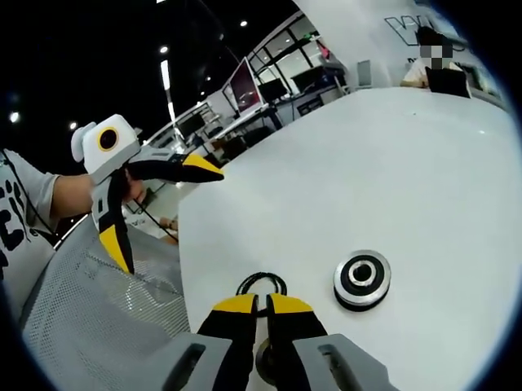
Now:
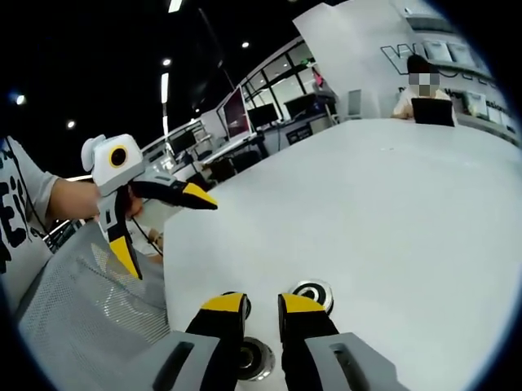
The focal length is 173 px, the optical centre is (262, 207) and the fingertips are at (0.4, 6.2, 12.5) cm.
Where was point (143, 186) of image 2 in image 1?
[140, 166]
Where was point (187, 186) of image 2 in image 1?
[187, 157]
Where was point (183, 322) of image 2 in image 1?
[198, 320]
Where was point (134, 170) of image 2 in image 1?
[127, 151]
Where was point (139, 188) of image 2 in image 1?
[137, 170]
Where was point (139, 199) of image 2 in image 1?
[137, 182]
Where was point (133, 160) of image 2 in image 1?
[125, 140]
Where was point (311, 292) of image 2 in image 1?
[366, 266]
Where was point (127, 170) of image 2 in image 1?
[120, 152]
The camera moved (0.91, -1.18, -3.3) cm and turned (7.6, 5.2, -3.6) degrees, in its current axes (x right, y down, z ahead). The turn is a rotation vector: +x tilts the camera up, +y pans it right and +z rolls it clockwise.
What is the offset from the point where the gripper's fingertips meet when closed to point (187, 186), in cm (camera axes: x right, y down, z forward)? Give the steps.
Match in image 1: (187, 157)
Lens distortion: too large to triangulate
Estimated depth ≈ 20.1 cm
Right of the camera ≈ -9.5 cm
Down from the camera ≈ -2.7 cm
From the fingertips = (right, down, depth) - fingertips = (-9.5, -2.7, 20.1) - (0.4, 6.2, 12.5) = (-9.9, -8.9, 7.6) cm
Between the fingers? no
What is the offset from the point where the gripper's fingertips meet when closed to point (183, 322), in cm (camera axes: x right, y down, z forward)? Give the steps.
Match in image 1: (198, 320)
Lens distortion: too large to triangulate
Estimated depth ≈ 16.3 cm
Right of the camera ≈ -9.8 cm
Down from the camera ≈ 14.3 cm
From the fingertips = (right, down, depth) - fingertips = (-9.8, 14.3, 16.3) - (0.4, 6.2, 12.5) = (-10.2, 8.1, 3.8) cm
Between the fingers? no
